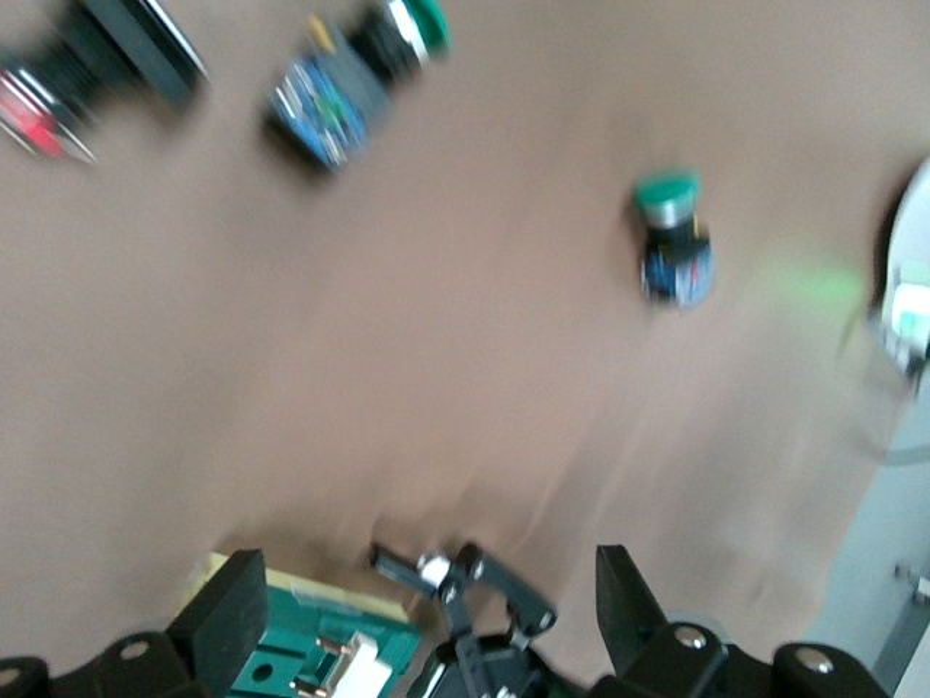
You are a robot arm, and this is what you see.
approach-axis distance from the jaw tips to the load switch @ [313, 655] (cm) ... 8.8
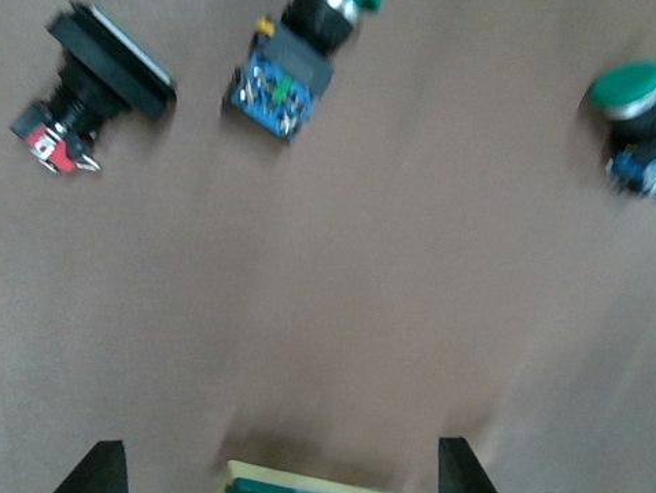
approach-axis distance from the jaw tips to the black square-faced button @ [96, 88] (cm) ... 5.8
